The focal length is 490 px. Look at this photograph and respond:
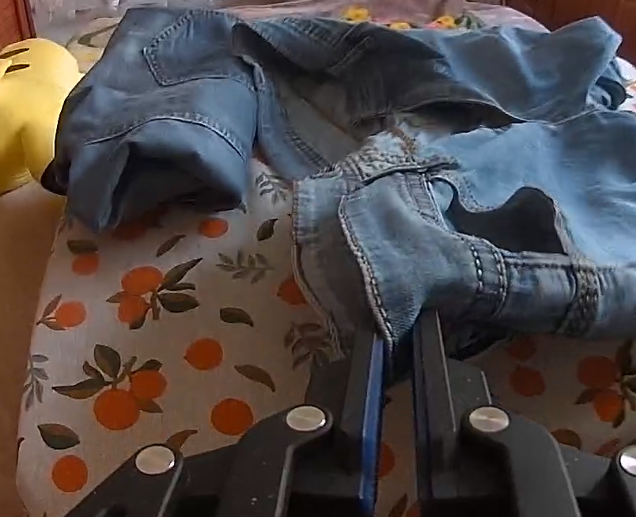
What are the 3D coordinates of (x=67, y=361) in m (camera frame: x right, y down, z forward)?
(-0.140, 0.059, 0.242)

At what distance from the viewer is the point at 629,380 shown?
22.3cm

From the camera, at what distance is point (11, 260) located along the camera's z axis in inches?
22.20

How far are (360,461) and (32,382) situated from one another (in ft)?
0.760

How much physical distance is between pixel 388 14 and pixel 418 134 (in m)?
1.131

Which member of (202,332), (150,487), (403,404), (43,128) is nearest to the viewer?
(150,487)

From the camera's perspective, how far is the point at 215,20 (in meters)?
0.424

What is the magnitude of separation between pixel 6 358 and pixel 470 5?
1.592m

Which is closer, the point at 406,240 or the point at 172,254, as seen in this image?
the point at 406,240

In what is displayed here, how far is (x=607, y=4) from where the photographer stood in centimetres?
144.5

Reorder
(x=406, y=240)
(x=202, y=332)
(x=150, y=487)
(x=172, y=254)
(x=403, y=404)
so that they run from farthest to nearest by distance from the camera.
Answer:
(x=172, y=254) → (x=202, y=332) → (x=403, y=404) → (x=406, y=240) → (x=150, y=487)

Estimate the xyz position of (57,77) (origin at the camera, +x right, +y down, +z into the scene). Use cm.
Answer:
(-46.2, -29.1, 71.5)

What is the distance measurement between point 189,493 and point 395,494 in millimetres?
158

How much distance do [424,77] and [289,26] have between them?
0.122m

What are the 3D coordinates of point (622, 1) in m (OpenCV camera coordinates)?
(1.110, -0.946, 1.367)

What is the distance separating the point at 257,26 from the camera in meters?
0.372

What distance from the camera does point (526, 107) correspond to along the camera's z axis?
38.0 cm

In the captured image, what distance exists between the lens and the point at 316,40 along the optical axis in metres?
0.381

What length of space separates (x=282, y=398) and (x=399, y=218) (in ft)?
0.392

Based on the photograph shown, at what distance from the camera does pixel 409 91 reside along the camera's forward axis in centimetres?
37.3

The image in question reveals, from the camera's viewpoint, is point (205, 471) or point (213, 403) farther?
point (213, 403)

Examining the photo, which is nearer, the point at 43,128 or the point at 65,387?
the point at 65,387

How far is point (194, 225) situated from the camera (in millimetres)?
314
